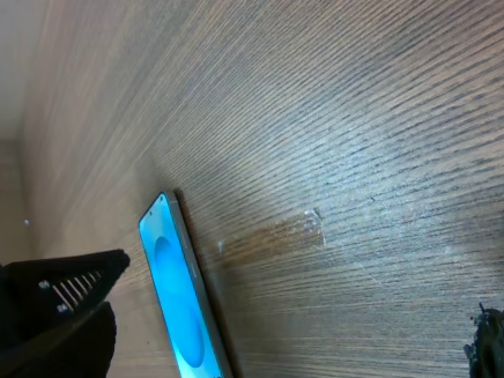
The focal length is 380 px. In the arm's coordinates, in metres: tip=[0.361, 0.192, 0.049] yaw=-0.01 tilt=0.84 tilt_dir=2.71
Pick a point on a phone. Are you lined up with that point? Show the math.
Phone: pixel (202, 363)
Where the gripper would land if lowered straight down: (413, 271)
Offset right in the image: about -0.140 m
Offset up in the image: about -0.096 m
Image right, in the arm's axes = (cos(yaw), sin(yaw)) = (cos(-0.01), sin(-0.01)) = (1.000, -0.010)
Image up, in the arm's axes = (-sin(yaw), cos(yaw)) = (0.010, 1.000)
Move = offset right * image right + offset up * image up = -0.140 * (1.000, -0.010) + (-0.096) * (0.010, 1.000) = (-0.141, -0.095) m
New position = tip + move = (0.361, 0.192) + (-0.141, -0.095) = (0.220, 0.097) m
Length of the move = sqrt((-0.141)^2 + (-0.095)^2) = 0.170 m
Lined up (within 0.02 m)? 0.170 >= 0.02, so no
